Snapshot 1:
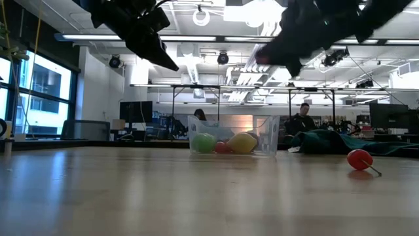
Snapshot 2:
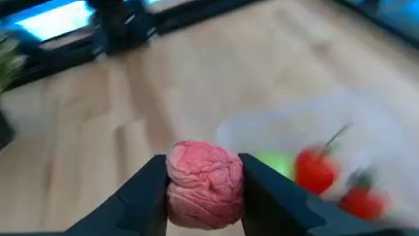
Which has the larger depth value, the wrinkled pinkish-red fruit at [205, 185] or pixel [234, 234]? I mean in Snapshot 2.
Pixel [234, 234].

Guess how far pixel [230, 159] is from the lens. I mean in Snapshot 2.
9.8 cm.

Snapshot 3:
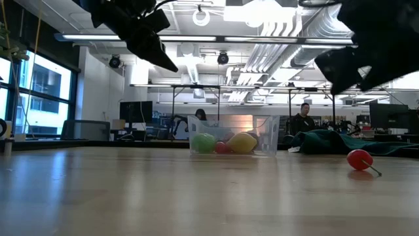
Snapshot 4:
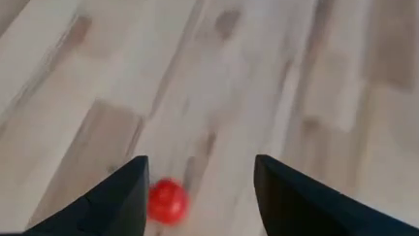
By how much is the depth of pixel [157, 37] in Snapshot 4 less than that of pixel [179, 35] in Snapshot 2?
36.6 cm.

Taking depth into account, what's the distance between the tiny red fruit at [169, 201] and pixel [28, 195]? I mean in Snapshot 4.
9.0 cm.

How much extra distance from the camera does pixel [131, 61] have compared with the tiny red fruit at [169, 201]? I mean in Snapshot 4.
5.3 cm.

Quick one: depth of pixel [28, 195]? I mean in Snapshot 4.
18.6 cm.

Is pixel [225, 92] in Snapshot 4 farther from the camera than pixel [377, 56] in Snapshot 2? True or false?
False.

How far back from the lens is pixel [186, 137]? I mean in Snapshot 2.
41.6 cm.

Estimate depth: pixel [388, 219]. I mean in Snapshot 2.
30.2 cm.

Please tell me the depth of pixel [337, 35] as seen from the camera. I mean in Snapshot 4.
28.2 cm.

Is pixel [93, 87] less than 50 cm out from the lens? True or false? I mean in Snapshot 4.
True.

